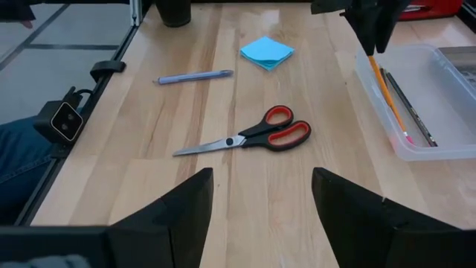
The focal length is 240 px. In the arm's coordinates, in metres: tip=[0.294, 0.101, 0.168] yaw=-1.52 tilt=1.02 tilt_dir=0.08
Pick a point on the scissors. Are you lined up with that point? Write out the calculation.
Scissors: pixel (262, 135)
Spot straight below the gripper: (258, 259)
Offset right in the image ≈ 0.012 m
Offset up in the image ≈ 0.159 m
Image right, in the arm's axes = (cos(yaw), sin(yaw)) = (cos(-1.52), sin(-1.52)) = (0.051, -0.999)
Image up, in the arm's axes = (-sin(yaw), cos(yaw)) = (0.999, 0.051)
Move = offset right × image right + offset up × image up = 0.012 × (0.051, -0.999) + 0.159 × (0.999, 0.051) = (0.159, -0.004) m
New position = tip + move = (0.294, 0.101) + (0.159, -0.004) = (0.453, 0.097) m
Distance to move = √(0.159² + (-0.004)²) = 0.159 m
Lined up (within 0.02 m)? 0.159 ≥ 0.02, so no
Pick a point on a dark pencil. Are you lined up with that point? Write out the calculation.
Dark pencil: pixel (424, 129)
Spot straight below the gripper: (258, 259)
Offset right in the image ≈ 0.243 m
Offset up in the image ≈ 0.164 m
Image right, in the arm's axes = (cos(yaw), sin(yaw)) = (cos(-1.52), sin(-1.52)) = (0.051, -0.999)
Image up, in the arm's axes = (-sin(yaw), cos(yaw)) = (0.999, 0.051)
Move = offset right × image right + offset up × image up = 0.243 × (0.051, -0.999) + 0.164 × (0.999, 0.051) = (0.176, -0.234) m
New position = tip + move = (0.294, 0.101) + (0.176, -0.234) = (0.470, -0.133) m
Distance to move = √(0.176² + (-0.234)²) = 0.293 m
Lined up (within 0.02 m)? 0.293 ≥ 0.02, so no
